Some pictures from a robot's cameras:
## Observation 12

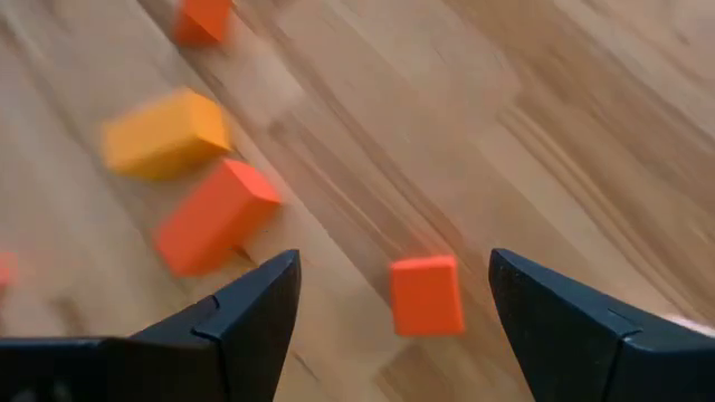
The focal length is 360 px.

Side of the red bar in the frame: left.
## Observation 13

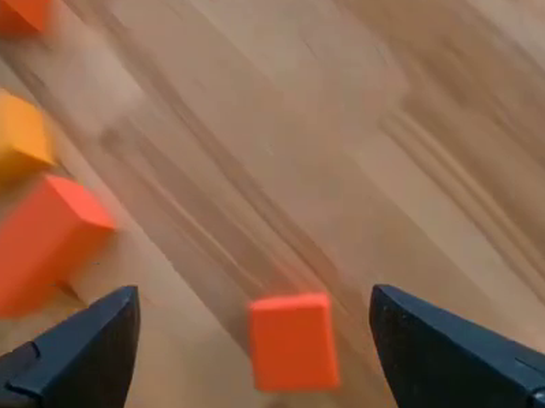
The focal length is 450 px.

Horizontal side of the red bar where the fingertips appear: right
